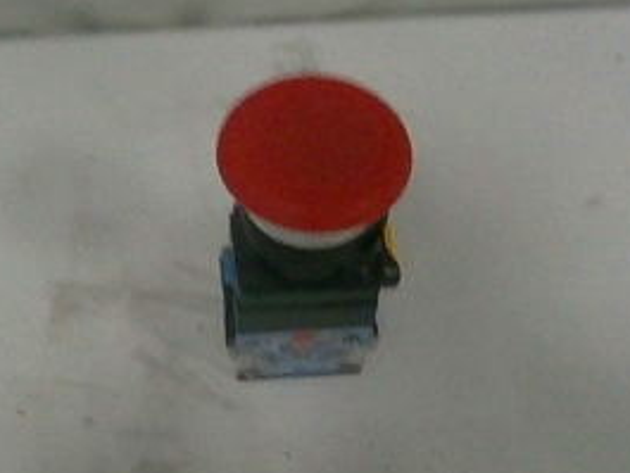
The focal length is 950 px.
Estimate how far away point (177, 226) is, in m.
0.27
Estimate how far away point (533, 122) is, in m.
0.28
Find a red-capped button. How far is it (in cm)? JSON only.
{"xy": [317, 155], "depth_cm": 18.2}
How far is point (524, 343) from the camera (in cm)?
24.8
